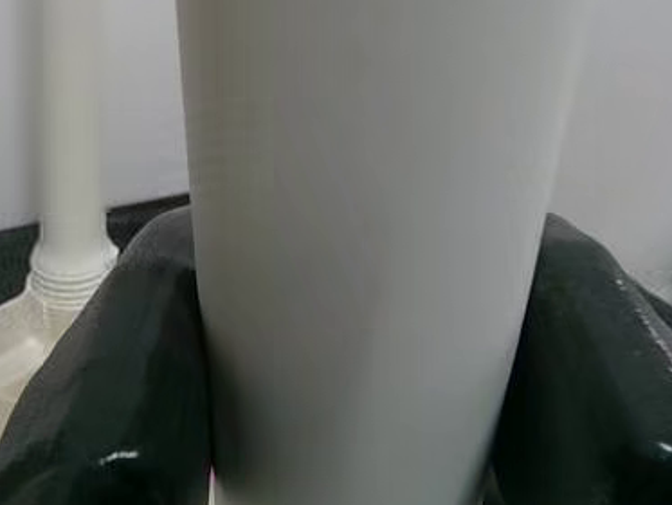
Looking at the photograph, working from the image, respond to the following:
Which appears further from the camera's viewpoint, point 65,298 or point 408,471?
point 65,298

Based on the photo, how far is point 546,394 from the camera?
6.8 centimetres

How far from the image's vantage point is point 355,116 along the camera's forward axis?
0.183 feet

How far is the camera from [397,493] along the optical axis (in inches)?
2.89

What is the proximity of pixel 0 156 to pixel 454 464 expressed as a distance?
0.436 meters

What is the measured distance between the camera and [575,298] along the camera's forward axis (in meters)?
0.068

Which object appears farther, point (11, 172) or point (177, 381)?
point (11, 172)

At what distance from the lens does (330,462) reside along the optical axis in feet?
0.232

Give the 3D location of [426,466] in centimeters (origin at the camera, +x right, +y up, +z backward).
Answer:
(0.8, -2.0, -7.2)

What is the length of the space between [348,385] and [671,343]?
2.7 cm

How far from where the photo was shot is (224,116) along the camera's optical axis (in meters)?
0.059

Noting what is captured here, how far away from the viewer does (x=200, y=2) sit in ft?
0.188

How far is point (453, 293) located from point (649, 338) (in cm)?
1.7

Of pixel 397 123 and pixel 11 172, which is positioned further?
pixel 11 172

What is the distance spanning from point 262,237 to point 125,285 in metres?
0.017

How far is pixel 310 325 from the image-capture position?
63 mm

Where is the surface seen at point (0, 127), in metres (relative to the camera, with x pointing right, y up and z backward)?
(-0.206, 0.077, -0.431)

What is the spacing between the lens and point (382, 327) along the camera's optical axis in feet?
0.206

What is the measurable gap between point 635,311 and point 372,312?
24 millimetres

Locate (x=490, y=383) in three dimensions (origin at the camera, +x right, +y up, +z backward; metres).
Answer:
(0.014, -0.012, -0.071)

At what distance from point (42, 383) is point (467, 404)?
0.124 ft
